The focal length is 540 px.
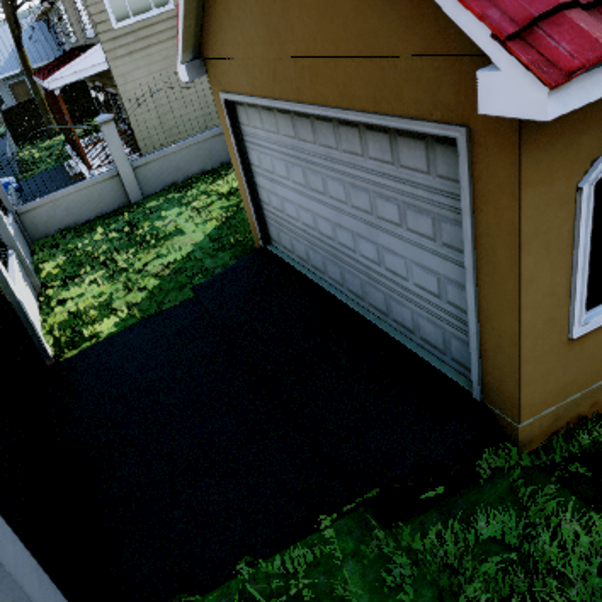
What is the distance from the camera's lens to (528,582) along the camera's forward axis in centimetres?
424

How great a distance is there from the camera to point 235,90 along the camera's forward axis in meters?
7.72

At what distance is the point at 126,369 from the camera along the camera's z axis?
7.90 metres

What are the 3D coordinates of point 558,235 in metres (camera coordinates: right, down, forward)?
(1.81, -0.45, 4.29)

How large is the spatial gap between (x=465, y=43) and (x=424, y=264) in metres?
2.14

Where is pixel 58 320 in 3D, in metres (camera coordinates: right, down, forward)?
(-4.60, 0.37, 9.72)

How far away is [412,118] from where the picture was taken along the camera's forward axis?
15.1ft

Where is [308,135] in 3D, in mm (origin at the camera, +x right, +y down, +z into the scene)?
(37, -1908, 6562)

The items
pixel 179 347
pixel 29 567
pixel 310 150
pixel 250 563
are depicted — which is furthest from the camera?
pixel 179 347

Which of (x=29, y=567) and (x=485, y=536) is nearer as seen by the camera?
(x=29, y=567)

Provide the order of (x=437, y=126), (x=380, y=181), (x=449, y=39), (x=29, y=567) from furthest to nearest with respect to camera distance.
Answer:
(x=380, y=181) → (x=437, y=126) → (x=449, y=39) → (x=29, y=567)

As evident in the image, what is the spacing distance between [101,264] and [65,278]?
0.84 metres

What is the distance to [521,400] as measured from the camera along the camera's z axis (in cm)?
490

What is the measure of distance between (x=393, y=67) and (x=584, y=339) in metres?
2.72

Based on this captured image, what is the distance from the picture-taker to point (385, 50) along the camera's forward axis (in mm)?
4550

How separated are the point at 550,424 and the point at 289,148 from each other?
4.34 metres

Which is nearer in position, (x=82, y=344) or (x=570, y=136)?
(x=570, y=136)

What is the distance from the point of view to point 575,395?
5.22 m

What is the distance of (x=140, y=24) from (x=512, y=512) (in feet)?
56.0

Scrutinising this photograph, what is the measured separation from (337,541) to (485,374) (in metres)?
1.99

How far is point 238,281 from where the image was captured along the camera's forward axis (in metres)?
8.92

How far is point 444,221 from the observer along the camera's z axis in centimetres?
497

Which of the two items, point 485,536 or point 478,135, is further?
point 485,536
